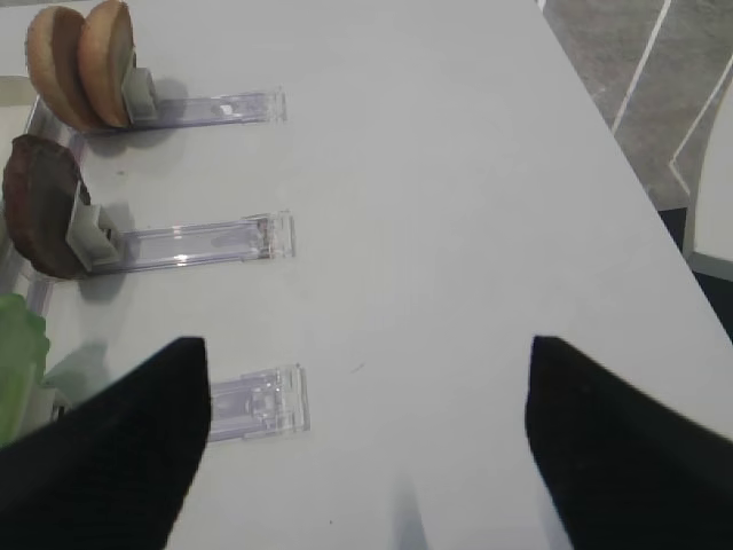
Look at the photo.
**Of point (x=70, y=292) and point (x=147, y=447), which has the smaller depth?**
Of point (x=147, y=447) and point (x=70, y=292), the one nearer the lens is point (x=147, y=447).

**If I'm looking through this camera, how far away is the lettuce at (x=17, y=355)?**
By my estimate, the lettuce at (x=17, y=355) is 0.28 m from the camera.

**What's the distance from my viewpoint to point (x=21, y=379)?**
Relative to the camera, point (x=21, y=379) sits at a depth of 0.28 m.

**Measure how far point (x=655, y=487) and point (x=21, y=379) are from each other.**
distance from point (x=655, y=487) to point (x=21, y=379) is roughly 0.30 m

